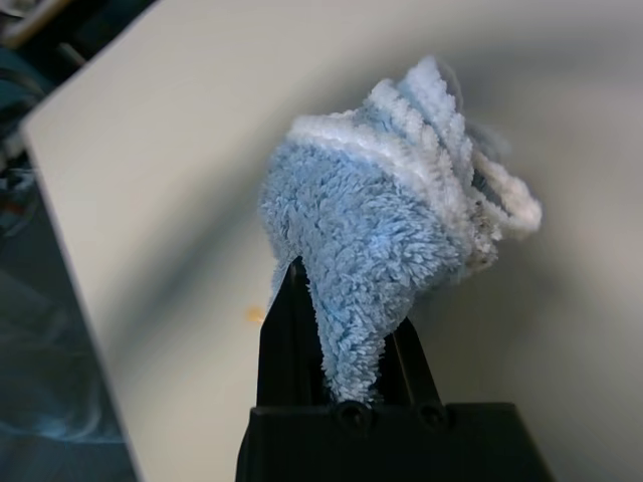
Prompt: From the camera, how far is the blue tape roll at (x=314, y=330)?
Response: I can't spot any blue tape roll.

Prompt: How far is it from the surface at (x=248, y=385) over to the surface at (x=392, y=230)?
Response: Around 16 cm.

